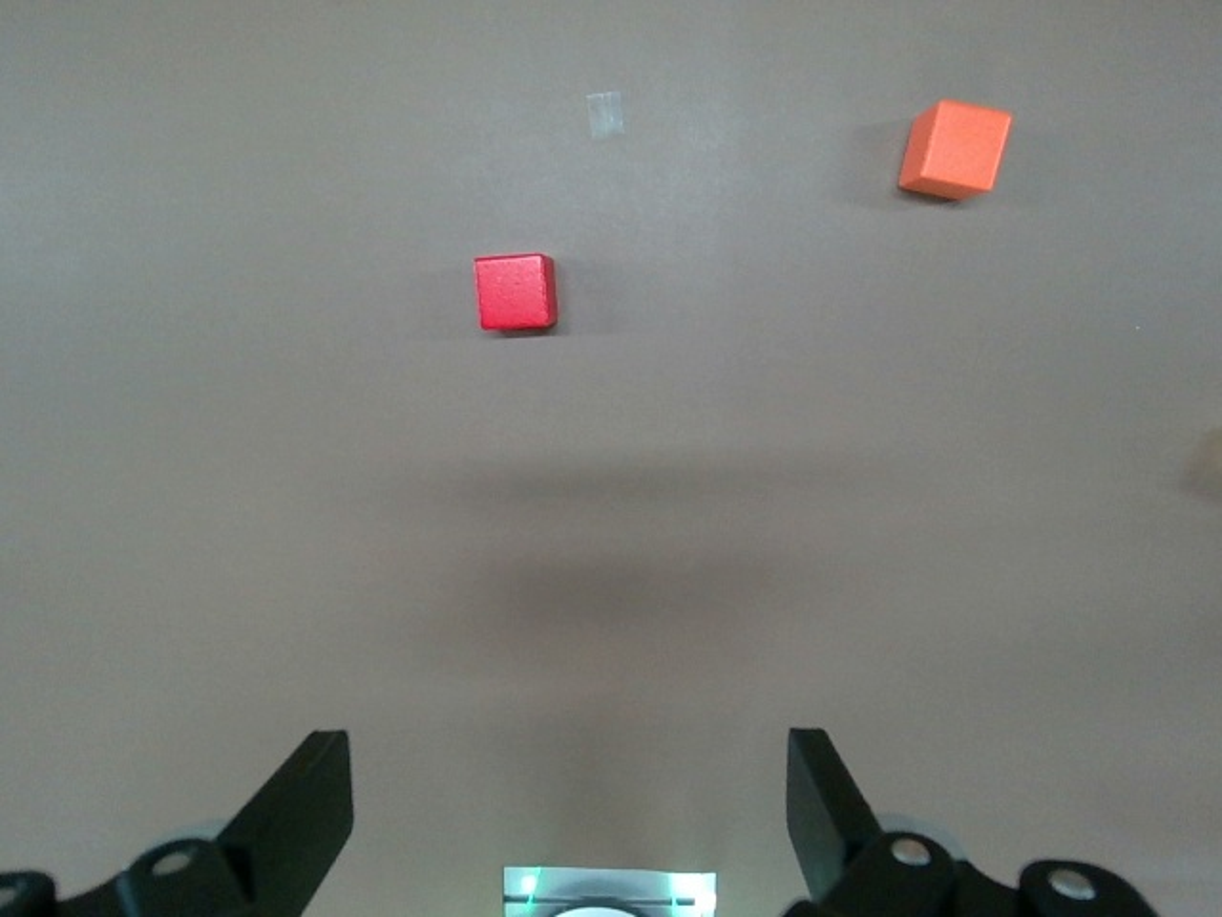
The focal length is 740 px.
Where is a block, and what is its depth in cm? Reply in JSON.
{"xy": [957, 142], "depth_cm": 49.0}
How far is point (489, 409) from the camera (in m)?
0.582
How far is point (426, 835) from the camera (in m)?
0.672
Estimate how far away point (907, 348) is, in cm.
56.1
